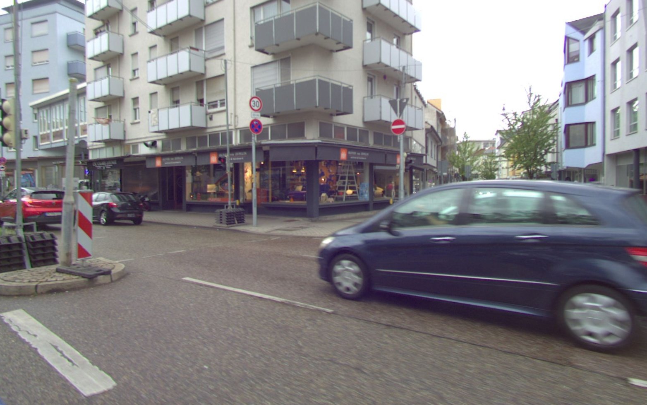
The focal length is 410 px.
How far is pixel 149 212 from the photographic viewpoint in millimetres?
17325

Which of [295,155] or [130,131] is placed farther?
[130,131]

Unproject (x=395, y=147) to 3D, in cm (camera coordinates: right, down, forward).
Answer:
(415, -312, 2406)

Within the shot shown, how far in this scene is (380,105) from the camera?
65.8ft

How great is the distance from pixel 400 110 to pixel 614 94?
15502 millimetres

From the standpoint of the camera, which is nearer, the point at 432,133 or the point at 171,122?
the point at 171,122

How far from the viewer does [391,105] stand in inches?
827

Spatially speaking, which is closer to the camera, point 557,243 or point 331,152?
point 557,243

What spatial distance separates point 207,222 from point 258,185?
4.58m

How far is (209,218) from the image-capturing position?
66.5ft

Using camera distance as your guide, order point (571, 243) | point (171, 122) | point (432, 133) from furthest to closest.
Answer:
point (432, 133)
point (171, 122)
point (571, 243)

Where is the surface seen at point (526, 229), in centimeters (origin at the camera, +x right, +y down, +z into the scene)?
(203, 26, 423)

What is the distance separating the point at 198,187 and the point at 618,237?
82.1 ft

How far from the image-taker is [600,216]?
4.57 m

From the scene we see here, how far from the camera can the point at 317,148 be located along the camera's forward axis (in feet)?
54.1

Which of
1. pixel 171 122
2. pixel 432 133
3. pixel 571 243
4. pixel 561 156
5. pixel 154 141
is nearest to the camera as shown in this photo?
pixel 571 243

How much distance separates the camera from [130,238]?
1283 cm

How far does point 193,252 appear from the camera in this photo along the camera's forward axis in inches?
388

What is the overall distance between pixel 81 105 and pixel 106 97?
8023 millimetres

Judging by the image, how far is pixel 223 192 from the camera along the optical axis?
79.7 ft

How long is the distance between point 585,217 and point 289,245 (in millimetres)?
7795

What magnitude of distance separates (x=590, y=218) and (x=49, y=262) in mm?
8376

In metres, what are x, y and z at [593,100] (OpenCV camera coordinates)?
(19.71, -7.25, 30.74)
